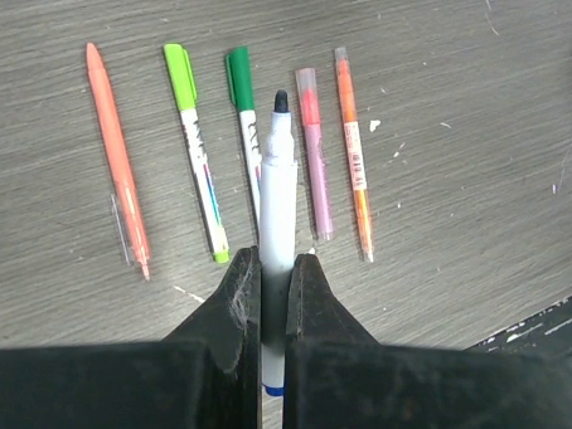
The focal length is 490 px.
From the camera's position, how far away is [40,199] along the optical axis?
285 millimetres

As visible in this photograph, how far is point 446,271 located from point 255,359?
1.112 feet

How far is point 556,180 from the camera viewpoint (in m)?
0.430

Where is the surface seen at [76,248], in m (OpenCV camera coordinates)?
(-0.125, 0.020, 0.292)

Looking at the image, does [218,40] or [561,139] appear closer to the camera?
[218,40]

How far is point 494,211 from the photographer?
0.406 metres

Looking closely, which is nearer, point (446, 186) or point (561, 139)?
point (446, 186)

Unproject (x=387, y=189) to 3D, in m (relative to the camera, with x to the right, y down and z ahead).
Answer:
(0.075, -0.019, 0.369)

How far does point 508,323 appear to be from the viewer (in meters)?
0.413

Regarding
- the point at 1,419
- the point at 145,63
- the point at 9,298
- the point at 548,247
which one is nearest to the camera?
the point at 1,419

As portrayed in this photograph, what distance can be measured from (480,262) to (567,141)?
14.2 centimetres

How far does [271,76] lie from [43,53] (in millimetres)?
142

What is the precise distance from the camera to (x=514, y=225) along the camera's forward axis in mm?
414

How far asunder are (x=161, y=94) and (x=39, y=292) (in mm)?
140

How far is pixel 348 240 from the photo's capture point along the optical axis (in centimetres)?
35.8

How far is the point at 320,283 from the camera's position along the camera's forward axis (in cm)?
11.6

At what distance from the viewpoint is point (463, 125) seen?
1.290 ft

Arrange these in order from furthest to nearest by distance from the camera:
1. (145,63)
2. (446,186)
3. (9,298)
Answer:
(446,186)
(145,63)
(9,298)

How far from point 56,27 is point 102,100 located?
52mm

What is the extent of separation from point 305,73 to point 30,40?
0.171 metres

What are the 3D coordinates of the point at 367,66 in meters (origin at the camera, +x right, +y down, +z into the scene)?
(0.060, -0.110, 0.362)

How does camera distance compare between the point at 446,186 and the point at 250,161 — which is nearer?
the point at 250,161

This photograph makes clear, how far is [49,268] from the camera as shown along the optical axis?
28.7 centimetres
